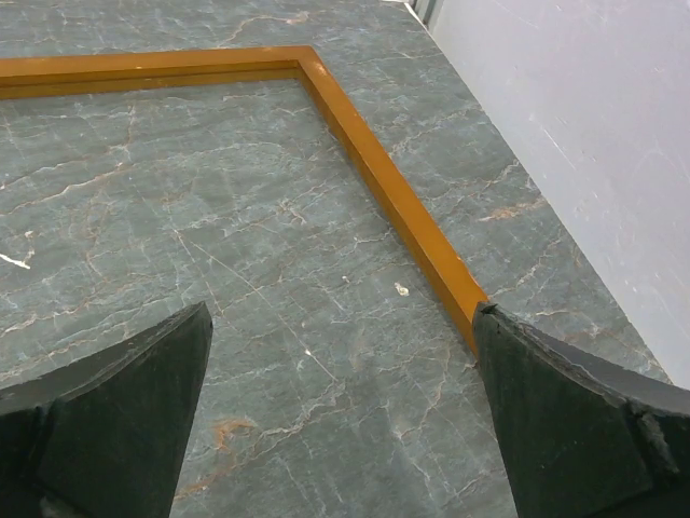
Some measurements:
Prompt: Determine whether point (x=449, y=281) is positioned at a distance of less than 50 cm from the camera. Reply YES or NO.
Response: YES

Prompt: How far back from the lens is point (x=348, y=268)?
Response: About 28.0 cm

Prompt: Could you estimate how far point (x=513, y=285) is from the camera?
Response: About 29.9 cm

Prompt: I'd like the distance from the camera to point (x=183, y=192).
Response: About 28.9 cm

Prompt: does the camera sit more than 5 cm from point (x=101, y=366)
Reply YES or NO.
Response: YES

